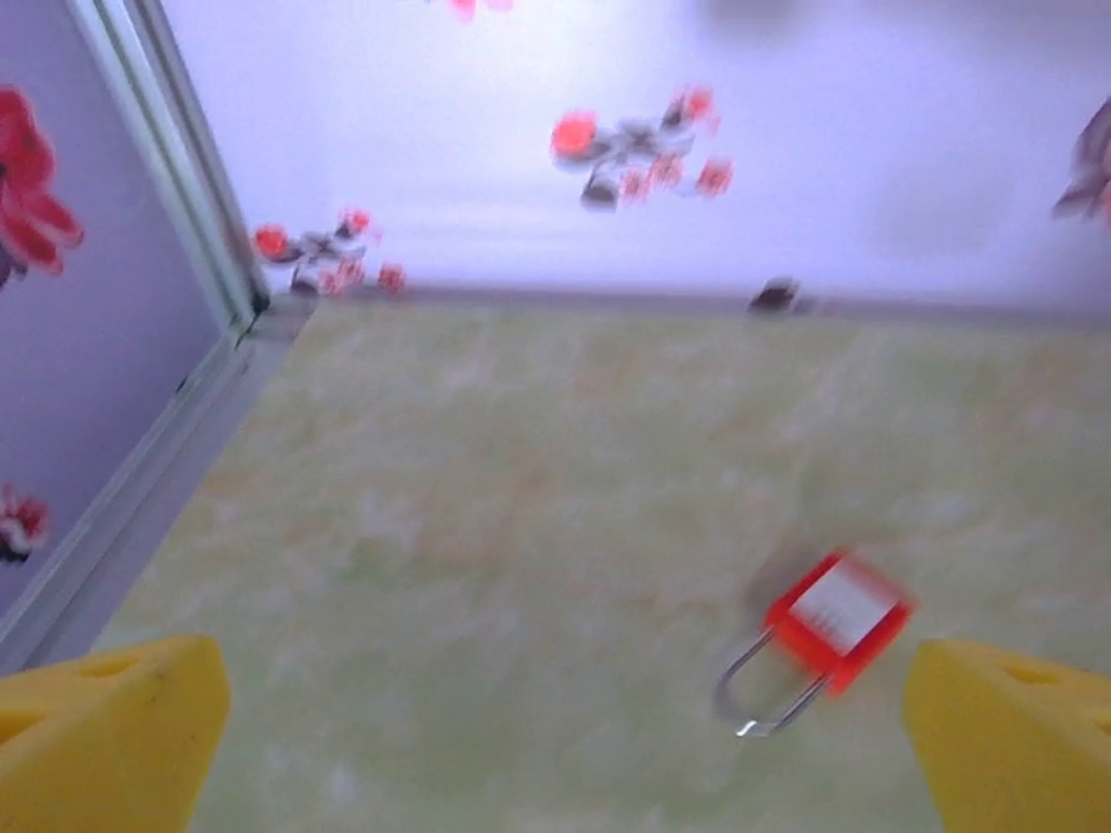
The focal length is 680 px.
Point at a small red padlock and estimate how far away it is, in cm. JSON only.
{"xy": [842, 615], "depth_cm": 27.1}
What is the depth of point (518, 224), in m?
0.478
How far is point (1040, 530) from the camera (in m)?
0.321
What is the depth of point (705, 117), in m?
0.413
